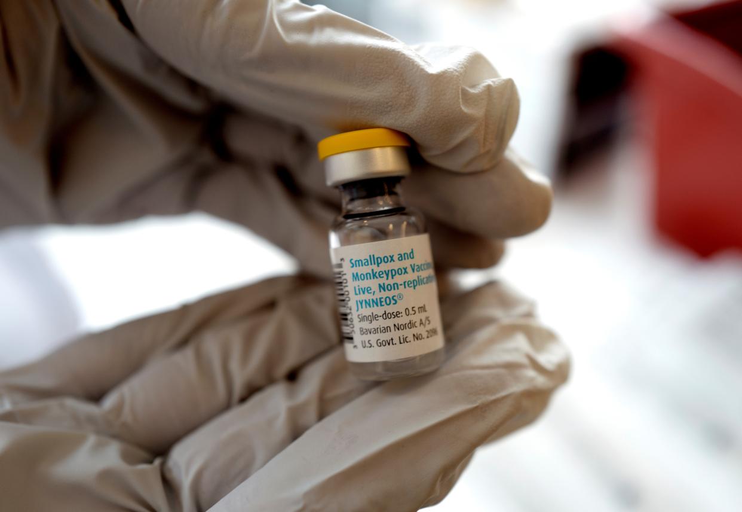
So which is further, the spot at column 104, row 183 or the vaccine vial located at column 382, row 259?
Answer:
The spot at column 104, row 183.
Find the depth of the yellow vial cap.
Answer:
105 mm.
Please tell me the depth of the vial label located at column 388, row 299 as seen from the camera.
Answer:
103 mm.
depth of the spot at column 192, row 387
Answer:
121 mm.
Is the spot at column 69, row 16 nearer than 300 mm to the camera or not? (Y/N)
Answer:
Y.
